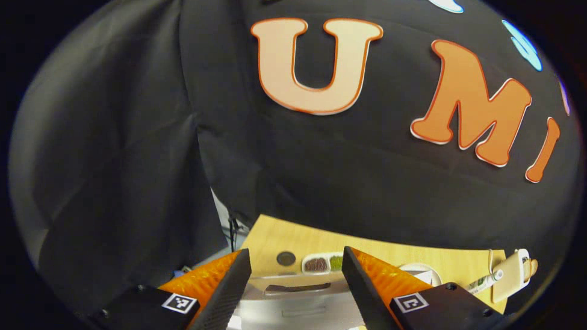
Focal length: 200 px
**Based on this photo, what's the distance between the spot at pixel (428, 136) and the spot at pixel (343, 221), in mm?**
444

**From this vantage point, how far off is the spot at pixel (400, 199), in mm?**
491

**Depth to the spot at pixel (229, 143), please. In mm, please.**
689

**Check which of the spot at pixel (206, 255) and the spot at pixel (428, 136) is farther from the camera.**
spot at pixel (206, 255)

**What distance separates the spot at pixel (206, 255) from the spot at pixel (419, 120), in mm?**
1126

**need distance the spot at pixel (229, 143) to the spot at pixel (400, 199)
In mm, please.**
622

